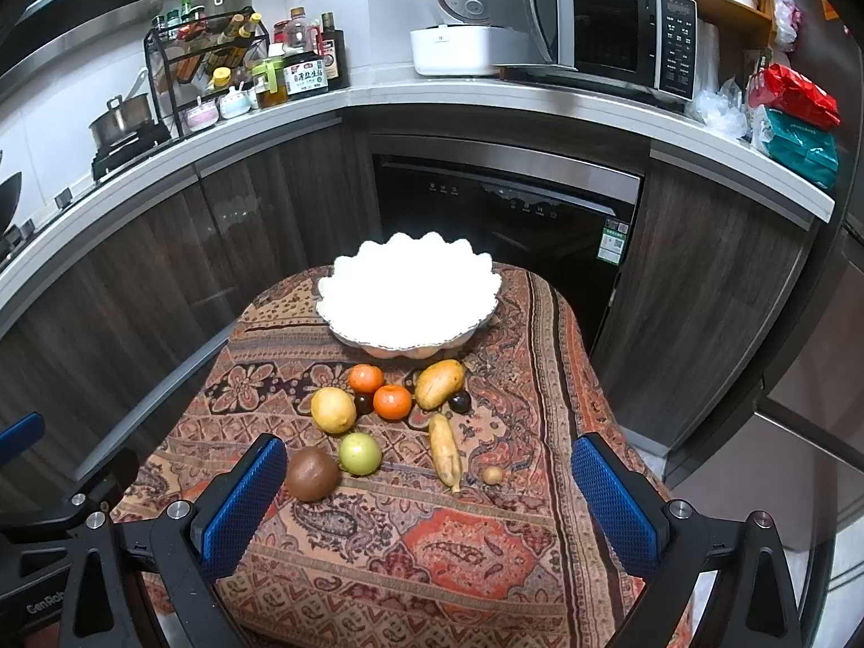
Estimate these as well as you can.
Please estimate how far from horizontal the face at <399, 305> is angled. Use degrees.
3

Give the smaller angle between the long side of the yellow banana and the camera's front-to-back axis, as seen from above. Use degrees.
9

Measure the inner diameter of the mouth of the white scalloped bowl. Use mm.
264

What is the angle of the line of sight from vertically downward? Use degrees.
48

